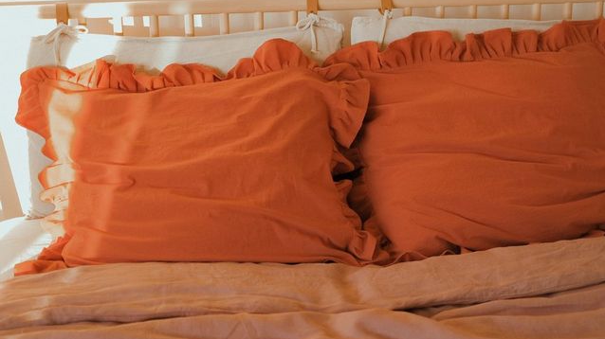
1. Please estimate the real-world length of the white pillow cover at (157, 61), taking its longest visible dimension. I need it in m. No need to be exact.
0.70 meters end to end.
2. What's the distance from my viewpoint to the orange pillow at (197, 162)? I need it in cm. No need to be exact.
About 219 centimeters.
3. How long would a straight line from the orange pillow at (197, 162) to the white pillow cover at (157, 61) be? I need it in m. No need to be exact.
Close to 0.33 meters.
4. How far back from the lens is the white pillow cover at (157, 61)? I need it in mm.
Depth: 2405 millimeters.
